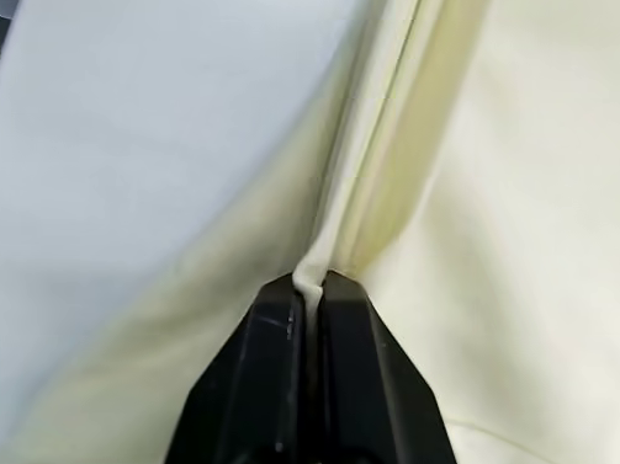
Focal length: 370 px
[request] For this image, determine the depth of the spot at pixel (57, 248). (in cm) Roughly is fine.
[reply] 9 centimeters
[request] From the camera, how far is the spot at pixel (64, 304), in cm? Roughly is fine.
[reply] 9 centimeters
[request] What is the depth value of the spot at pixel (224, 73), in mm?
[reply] 94 millimeters
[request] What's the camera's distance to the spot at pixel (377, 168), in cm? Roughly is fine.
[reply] 9 centimeters
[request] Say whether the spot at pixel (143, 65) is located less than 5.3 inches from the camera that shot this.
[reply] yes
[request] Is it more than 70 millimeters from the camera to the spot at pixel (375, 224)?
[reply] yes
